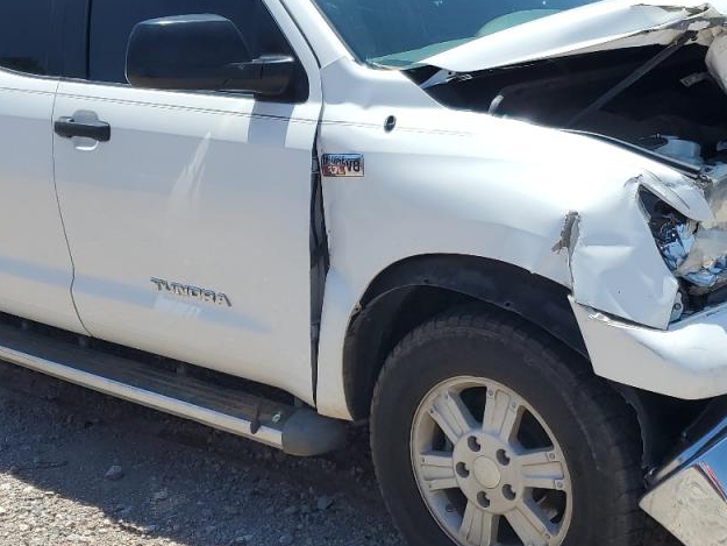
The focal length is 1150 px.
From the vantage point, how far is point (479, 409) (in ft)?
10.9

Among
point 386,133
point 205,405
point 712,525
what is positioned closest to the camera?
point 712,525

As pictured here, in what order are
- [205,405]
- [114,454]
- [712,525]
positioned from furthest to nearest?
[114,454]
[205,405]
[712,525]

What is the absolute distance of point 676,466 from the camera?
9.41 ft

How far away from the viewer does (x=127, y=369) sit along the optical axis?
172 inches

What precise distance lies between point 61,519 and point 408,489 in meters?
1.46

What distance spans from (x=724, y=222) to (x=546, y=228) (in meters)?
0.46

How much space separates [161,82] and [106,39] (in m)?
0.83

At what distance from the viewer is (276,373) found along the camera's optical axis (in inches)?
147

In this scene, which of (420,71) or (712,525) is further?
(420,71)

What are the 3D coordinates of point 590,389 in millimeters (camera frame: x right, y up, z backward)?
(582, -298, -2965)

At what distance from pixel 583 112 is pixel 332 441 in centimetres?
133

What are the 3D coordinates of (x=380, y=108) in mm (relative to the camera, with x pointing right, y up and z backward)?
(52, 485, -3403)

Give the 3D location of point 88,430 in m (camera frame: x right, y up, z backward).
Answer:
(-1.17, -0.67, -4.94)

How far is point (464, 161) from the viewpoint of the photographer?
10.4 ft

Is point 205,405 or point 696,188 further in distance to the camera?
point 205,405

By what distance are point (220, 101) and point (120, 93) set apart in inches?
19.6

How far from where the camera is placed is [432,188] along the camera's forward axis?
126 inches

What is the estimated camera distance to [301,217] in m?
3.50

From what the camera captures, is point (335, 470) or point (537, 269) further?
point (335, 470)

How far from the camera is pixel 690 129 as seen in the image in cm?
339

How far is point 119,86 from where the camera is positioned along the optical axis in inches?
162

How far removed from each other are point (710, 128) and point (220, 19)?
1.50 metres
